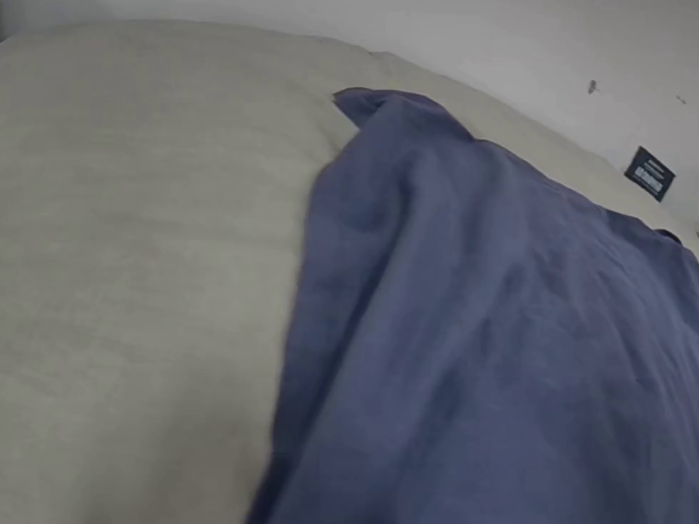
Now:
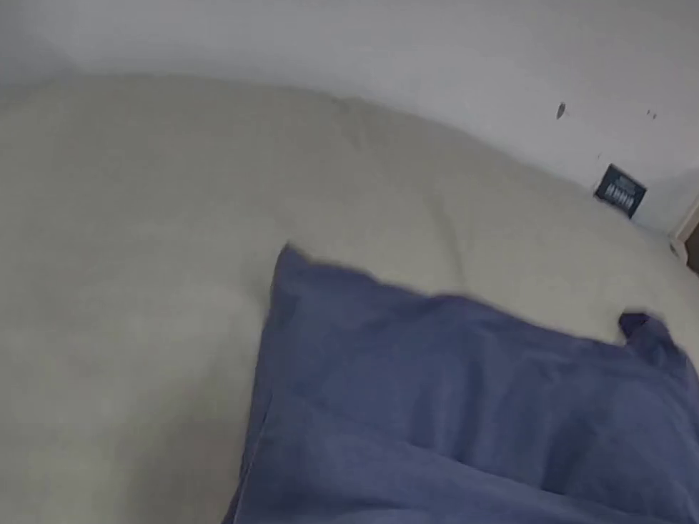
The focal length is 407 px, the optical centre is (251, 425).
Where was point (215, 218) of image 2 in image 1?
[239, 99]
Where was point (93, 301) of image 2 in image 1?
[108, 140]
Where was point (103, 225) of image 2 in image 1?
[127, 99]
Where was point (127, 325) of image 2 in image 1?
[139, 154]
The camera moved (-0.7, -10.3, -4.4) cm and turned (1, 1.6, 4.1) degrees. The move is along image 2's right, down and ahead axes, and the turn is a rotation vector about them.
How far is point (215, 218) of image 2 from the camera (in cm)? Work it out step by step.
Match in image 1: (239, 99)
Lens distortion: too large to triangulate
Estimated depth ≈ 35.0 cm
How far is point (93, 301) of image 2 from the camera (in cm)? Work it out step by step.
Match in image 1: (108, 140)
Lens distortion: too large to triangulate
Estimated depth ≈ 28.5 cm
